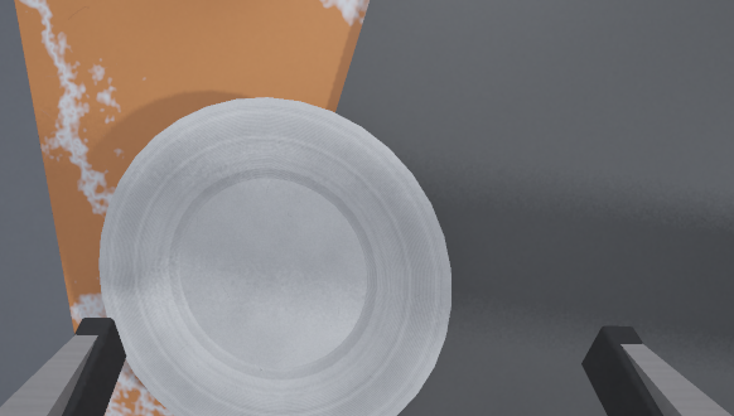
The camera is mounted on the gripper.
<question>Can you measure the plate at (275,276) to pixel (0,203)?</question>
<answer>1212 millimeters</answer>
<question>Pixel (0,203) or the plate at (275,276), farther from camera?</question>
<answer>Pixel (0,203)</answer>
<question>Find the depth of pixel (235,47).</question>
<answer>200 millimeters</answer>
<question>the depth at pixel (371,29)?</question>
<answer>191 millimeters</answer>
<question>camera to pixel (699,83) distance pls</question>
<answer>184 millimeters</answer>
